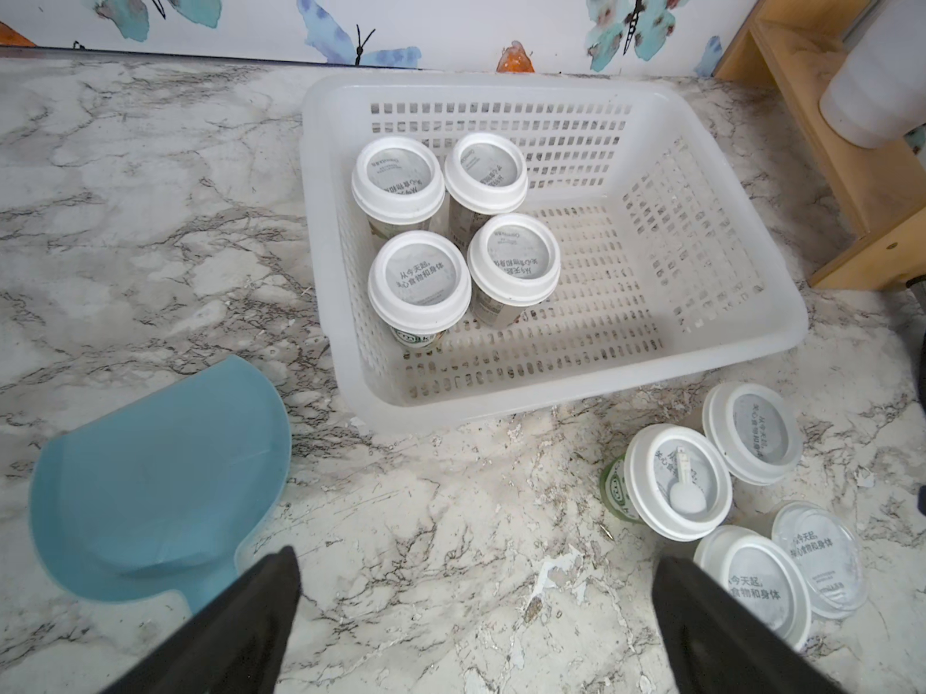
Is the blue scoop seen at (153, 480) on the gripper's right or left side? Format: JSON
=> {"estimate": "left"}
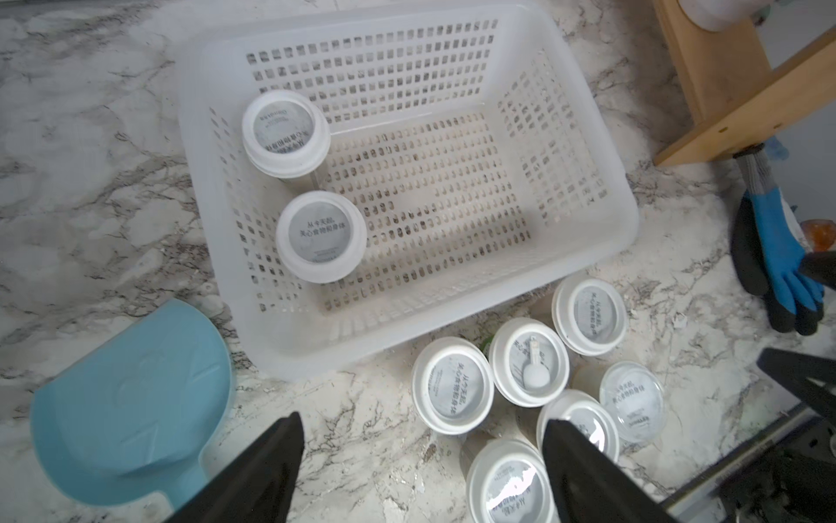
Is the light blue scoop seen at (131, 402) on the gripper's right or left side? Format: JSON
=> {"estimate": "left"}
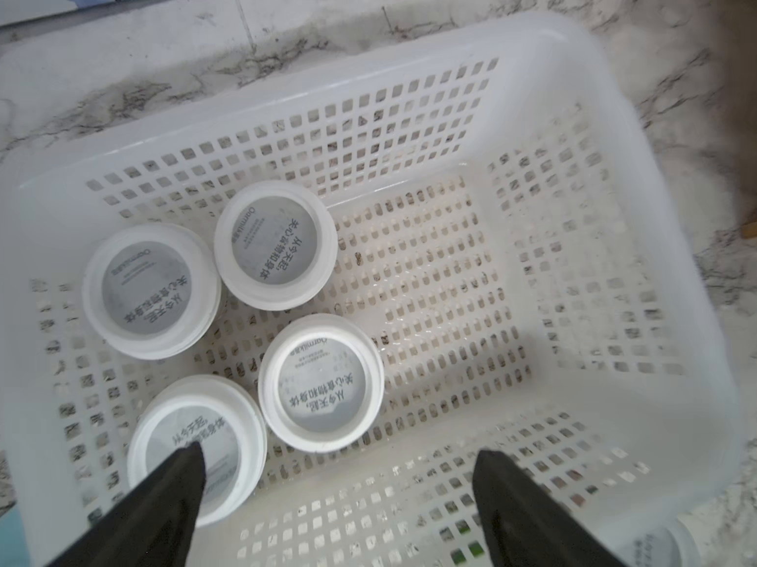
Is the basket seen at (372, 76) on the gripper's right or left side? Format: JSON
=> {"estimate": "right"}
